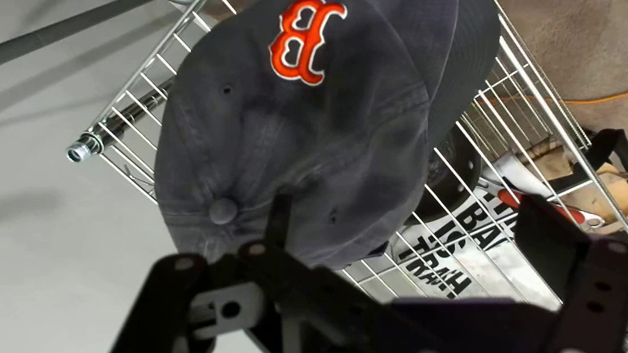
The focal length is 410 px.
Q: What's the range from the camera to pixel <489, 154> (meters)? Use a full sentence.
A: The distance between the lens and pixel <489, 154> is 0.701 meters.
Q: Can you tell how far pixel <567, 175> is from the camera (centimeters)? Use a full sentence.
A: Pixel <567, 175> appears at a camera distance of 62.6 centimeters.
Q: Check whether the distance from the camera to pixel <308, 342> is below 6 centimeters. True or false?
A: False
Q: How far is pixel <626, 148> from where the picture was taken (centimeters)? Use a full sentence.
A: Along the camera's viewing axis, pixel <626, 148> is 69.8 centimeters out.
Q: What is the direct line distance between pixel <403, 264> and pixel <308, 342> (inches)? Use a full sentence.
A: The actual distance between pixel <403, 264> and pixel <308, 342> is close to 28.4 inches.
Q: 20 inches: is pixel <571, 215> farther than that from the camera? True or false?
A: True
